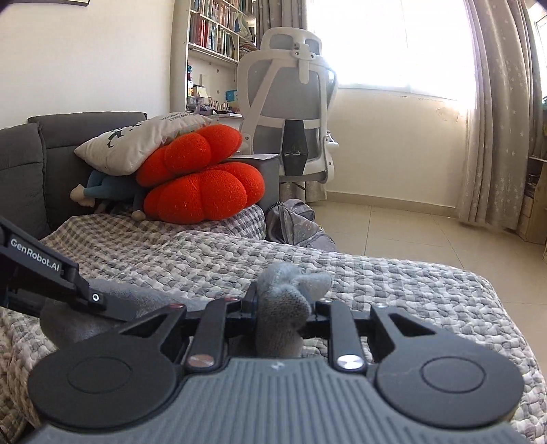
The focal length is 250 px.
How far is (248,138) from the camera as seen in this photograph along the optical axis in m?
1.104

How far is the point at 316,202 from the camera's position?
229.3 centimetres

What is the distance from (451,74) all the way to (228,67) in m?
2.032

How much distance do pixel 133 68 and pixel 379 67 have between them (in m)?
1.973

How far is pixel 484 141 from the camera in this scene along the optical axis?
4.686 feet

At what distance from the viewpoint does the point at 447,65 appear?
5.048 feet

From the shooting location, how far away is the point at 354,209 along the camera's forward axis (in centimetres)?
211.5

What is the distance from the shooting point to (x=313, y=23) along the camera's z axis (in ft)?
5.698

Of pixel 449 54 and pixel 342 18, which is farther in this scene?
pixel 342 18

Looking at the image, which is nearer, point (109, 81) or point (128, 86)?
point (109, 81)

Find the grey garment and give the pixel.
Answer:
(283, 307)

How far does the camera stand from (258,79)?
0.961 meters

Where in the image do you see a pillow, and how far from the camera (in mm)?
(136, 143), 622 mm

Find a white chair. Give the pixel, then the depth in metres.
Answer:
(291, 102), 1.046 metres

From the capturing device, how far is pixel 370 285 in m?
0.359

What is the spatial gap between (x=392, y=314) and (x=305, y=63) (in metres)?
1.109

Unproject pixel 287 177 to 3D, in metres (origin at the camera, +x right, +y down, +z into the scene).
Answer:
(0.057, -0.229, 1.167)

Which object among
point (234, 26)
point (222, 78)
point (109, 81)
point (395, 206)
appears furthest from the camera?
point (395, 206)

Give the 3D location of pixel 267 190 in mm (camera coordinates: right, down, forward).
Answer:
(-29, -136, 945)

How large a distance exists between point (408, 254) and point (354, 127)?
129.6cm
